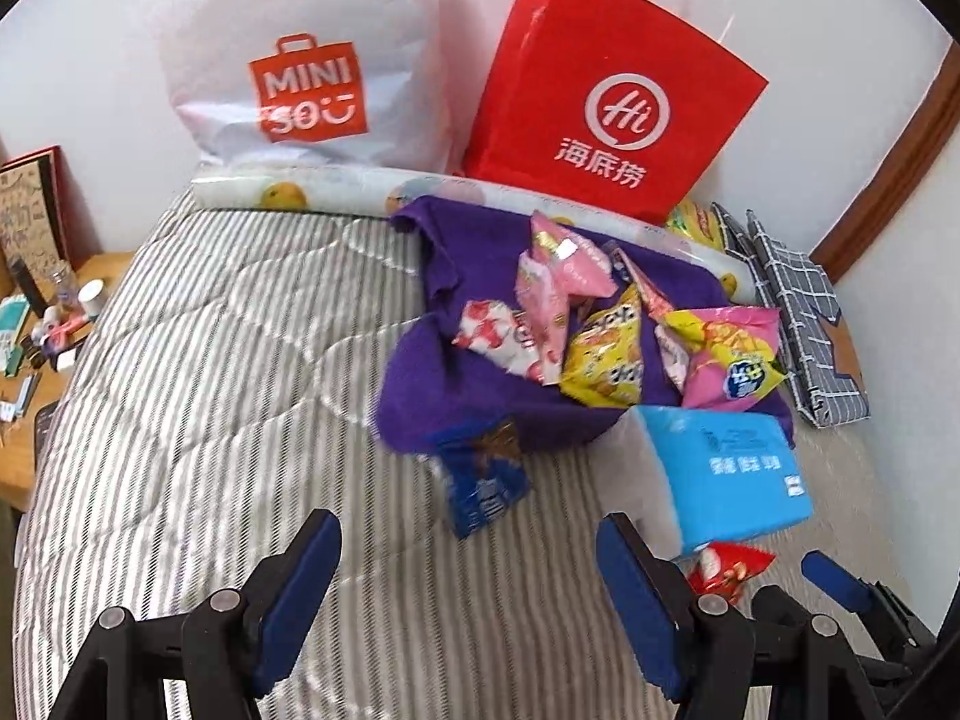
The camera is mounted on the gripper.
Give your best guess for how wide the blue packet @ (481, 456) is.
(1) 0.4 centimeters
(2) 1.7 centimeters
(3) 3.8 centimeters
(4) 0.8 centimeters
3
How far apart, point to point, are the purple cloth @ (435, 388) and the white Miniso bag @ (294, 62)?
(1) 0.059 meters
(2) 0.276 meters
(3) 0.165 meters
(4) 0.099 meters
2
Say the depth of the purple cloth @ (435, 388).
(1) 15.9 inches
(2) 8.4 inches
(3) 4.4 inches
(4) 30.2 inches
2
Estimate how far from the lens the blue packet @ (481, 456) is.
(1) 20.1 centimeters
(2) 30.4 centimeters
1
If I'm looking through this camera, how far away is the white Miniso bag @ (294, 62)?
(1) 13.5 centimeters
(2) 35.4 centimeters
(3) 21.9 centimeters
3
